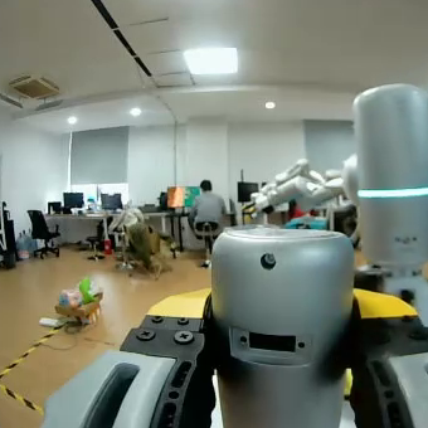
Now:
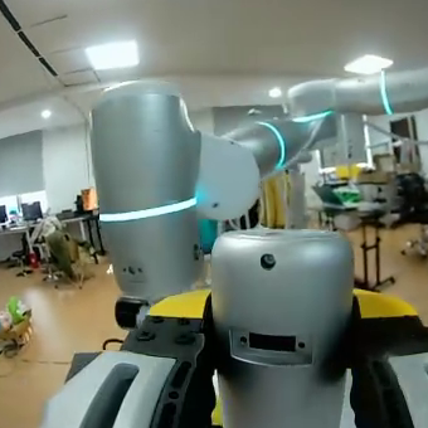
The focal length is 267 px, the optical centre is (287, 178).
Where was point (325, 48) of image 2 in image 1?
[418, 67]
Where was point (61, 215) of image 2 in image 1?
[143, 209]
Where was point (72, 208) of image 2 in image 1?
[155, 203]
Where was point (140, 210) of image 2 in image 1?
[421, 188]
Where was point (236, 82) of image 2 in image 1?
[330, 96]
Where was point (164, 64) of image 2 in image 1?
[261, 74]
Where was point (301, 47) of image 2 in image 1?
[395, 64]
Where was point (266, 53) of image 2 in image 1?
[361, 69]
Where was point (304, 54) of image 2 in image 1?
[397, 72]
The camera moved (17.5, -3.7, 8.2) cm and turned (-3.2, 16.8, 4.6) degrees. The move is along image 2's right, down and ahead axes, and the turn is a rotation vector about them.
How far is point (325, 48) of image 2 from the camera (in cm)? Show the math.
In image 1: (418, 67)
Lens distortion: too large to triangulate
Depth by eye ~ 321.9 cm
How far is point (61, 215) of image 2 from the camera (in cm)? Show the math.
In image 1: (143, 209)
Lens distortion: too large to triangulate
Depth by eye ~ 331.2 cm
